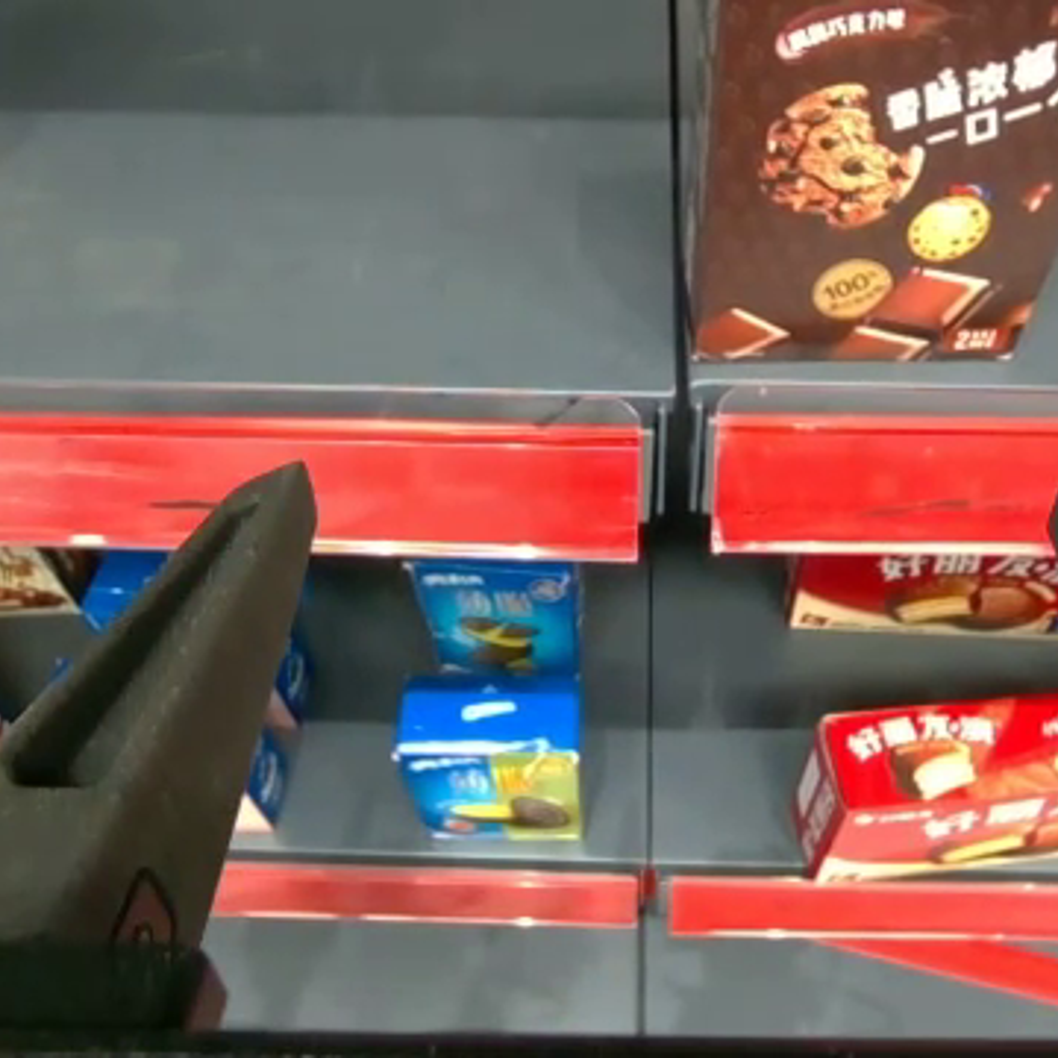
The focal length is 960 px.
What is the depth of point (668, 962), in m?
0.75
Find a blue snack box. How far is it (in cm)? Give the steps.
Location: (486, 753)
Opposite edges: (395, 758), (577, 758)
Size in the image = 577 - 395 = 182 px
Real size ≈ 9.5 cm
Depth = focal length * real size / size in the image = 960 * 9.5 / 182 = 50.1 cm
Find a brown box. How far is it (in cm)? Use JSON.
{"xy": [903, 121], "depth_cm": 20.3}
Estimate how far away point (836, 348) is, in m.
0.26
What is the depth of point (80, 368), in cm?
27.0
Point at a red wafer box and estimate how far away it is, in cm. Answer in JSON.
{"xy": [956, 783], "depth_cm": 49.3}
